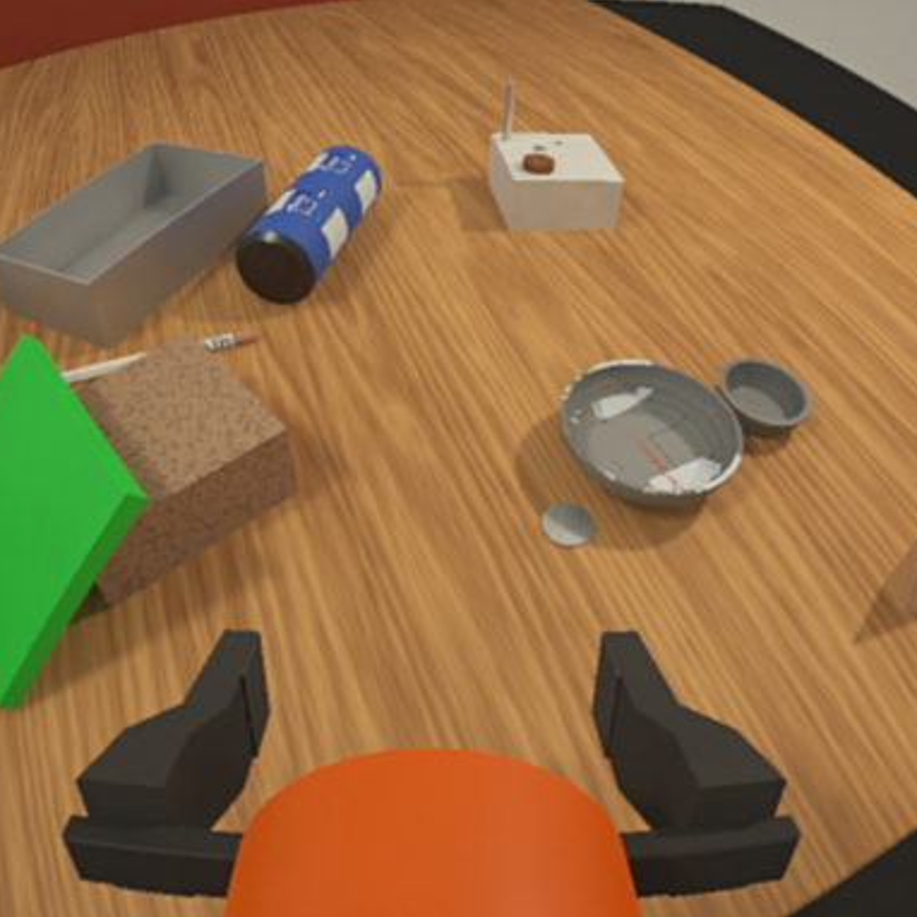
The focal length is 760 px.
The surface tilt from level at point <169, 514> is 89°.
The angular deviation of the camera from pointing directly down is 43°.
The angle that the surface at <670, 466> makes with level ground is 0°.
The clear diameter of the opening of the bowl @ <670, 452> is 3.5 in.
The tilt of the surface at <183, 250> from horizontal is 90°.
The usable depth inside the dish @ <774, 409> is 0.6 in.
